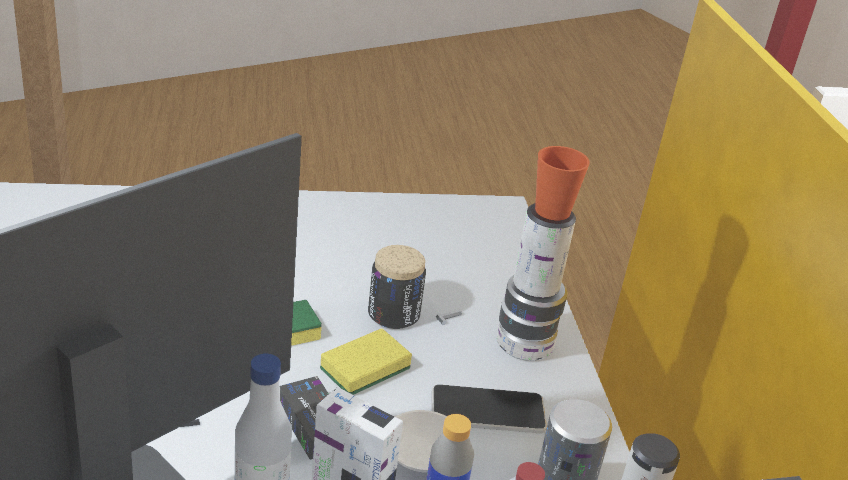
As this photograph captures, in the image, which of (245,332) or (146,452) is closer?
(245,332)

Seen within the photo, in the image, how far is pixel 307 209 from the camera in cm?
170.7

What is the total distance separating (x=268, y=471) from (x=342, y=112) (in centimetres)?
289.7

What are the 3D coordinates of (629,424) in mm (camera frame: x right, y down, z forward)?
(396, 355, 1937)

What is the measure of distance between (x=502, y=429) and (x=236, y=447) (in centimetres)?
38.7

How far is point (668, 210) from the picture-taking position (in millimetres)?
1775

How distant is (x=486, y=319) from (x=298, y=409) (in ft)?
1.206

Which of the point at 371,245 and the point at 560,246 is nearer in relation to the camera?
the point at 560,246

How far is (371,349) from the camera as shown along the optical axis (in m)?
1.374

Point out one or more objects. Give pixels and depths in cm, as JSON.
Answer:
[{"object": "can", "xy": [543, 254], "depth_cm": 133.9}, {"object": "sponge", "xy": [365, 361], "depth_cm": 135.2}]

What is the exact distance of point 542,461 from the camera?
3.962ft

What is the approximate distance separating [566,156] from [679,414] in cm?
61.3

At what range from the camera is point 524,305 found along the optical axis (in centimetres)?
137.9

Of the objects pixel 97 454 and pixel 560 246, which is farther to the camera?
pixel 560 246

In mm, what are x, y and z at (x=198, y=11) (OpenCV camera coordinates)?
(-869, -880, 3873)

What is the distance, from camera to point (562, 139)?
12.717 ft

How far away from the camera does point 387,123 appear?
3825 millimetres

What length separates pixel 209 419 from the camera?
126.6 centimetres
